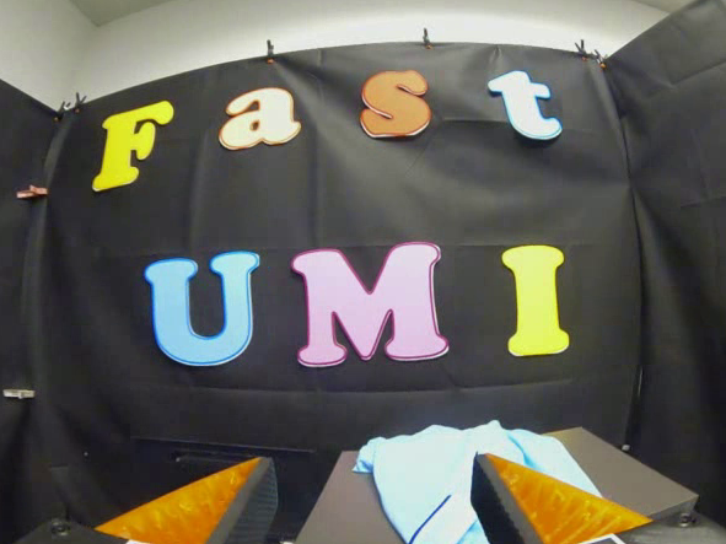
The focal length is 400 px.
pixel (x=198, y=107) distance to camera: 110.6 cm.
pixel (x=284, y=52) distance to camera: 116.7 cm.
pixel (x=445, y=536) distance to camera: 27.8 cm.
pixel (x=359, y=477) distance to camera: 45.7 cm.
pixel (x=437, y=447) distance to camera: 47.2 cm.
